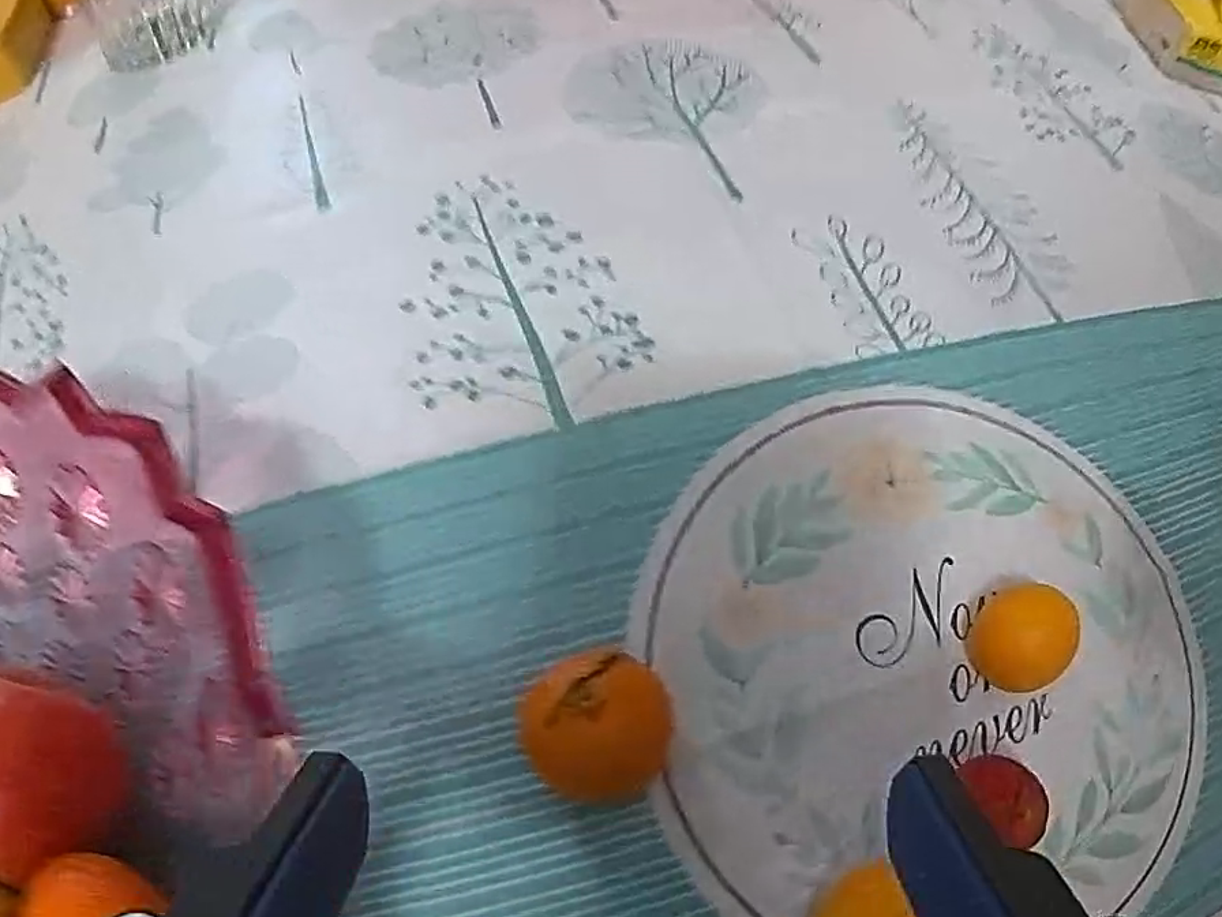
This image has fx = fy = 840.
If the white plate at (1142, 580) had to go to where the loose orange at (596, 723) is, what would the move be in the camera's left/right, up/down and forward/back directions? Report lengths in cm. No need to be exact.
left: 19 centimetres, down: 3 centimetres and back: 6 centimetres

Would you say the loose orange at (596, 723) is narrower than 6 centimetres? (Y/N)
Y

